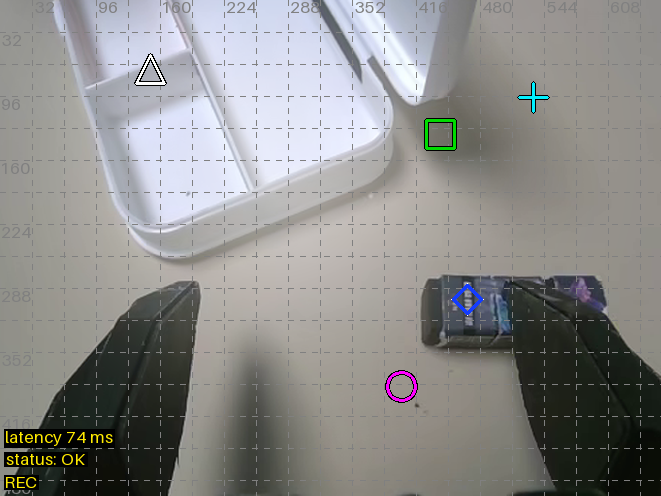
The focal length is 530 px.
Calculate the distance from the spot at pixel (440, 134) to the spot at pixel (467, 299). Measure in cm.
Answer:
6.1
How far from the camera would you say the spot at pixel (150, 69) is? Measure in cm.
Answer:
16.8
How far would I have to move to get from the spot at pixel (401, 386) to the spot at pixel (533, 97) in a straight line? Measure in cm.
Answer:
10.5
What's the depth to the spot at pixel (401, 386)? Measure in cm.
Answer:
13.4
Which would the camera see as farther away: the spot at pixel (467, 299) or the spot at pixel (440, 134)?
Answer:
spot at pixel (440, 134)
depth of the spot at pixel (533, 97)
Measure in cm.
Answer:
17.6
